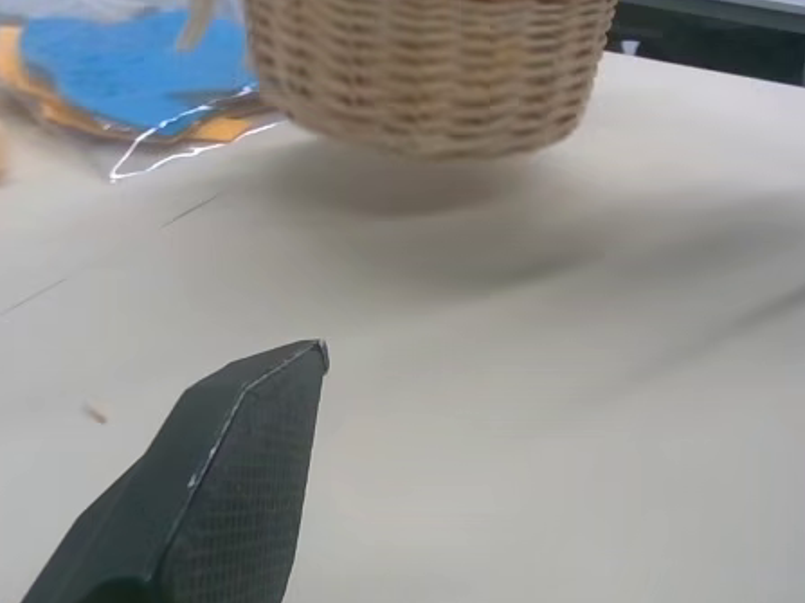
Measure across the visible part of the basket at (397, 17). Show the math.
Actual span: about 17.4 cm
Edges: (247, 17), (611, 17)
Span in the image = 611 - 247 = 364 px
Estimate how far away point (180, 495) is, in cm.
6.2
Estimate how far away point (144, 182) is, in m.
0.399
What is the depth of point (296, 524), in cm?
8.8
